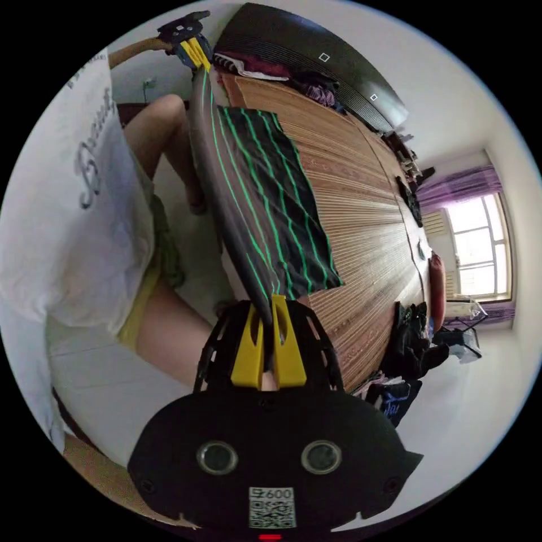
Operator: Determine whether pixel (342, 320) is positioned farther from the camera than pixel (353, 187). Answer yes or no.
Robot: No.
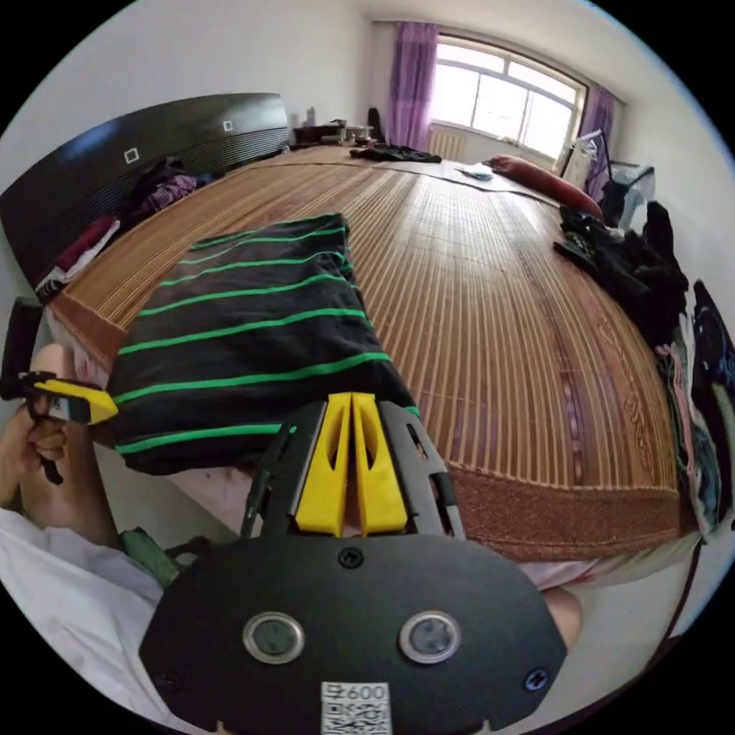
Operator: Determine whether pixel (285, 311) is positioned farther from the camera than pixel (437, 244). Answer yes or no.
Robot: No.
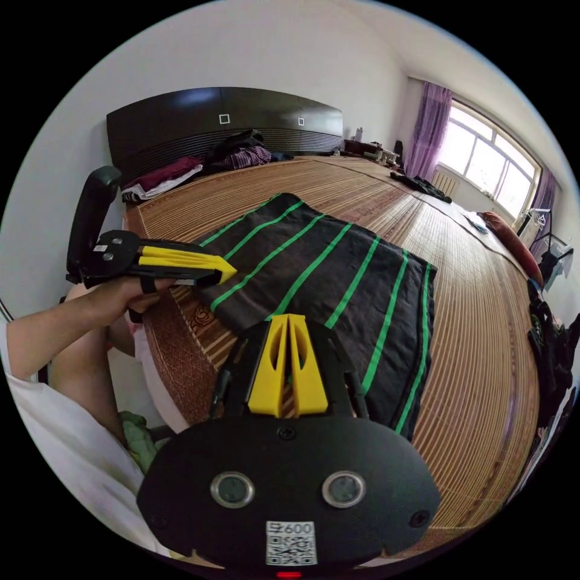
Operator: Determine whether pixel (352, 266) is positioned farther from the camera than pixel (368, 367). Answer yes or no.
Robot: Yes.
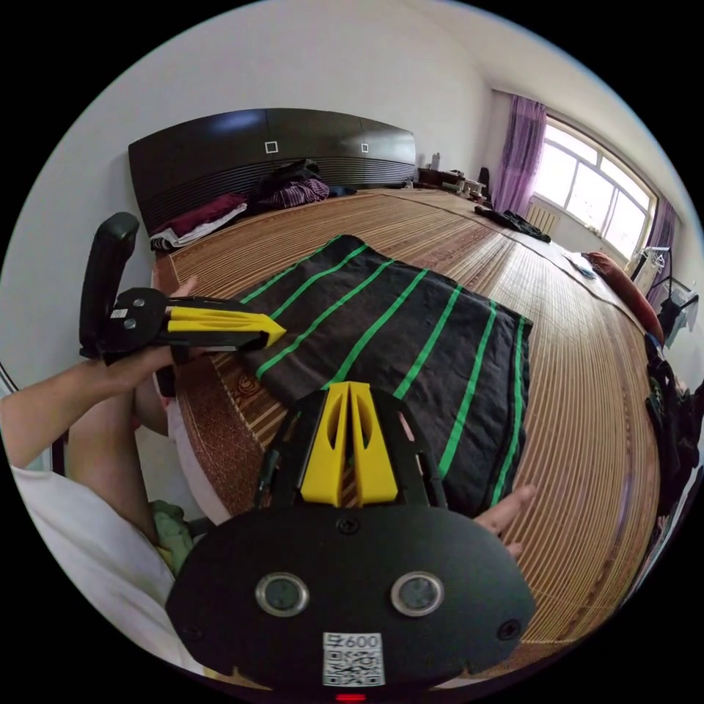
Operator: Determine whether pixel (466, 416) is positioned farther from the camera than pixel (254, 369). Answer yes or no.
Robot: No.
